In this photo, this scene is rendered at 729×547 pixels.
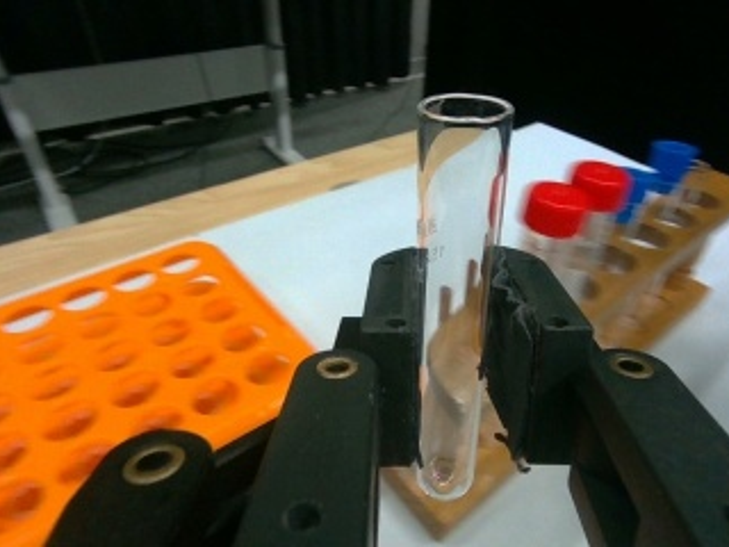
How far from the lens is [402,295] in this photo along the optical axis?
0.274 ft

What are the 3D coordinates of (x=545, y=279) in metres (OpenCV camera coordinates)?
(0.033, 0.001, 0.086)

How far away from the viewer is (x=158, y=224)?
1.369ft

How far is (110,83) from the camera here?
149.6cm

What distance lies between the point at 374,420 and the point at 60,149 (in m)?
2.176

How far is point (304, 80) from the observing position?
7.416 ft

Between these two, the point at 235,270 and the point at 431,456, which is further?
the point at 235,270

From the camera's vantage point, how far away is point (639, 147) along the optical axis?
985 millimetres

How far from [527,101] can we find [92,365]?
1215 millimetres

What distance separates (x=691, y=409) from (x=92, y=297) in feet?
0.822

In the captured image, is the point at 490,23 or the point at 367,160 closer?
the point at 367,160

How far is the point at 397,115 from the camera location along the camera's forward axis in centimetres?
224.4

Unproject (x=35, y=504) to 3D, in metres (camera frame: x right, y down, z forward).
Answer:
(-0.103, 0.073, 0.164)

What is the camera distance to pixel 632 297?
195 millimetres

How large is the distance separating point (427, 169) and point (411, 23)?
269.4 cm

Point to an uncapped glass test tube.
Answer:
(461, 283)

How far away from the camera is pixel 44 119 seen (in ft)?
4.755

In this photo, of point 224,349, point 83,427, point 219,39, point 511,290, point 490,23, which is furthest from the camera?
point 219,39
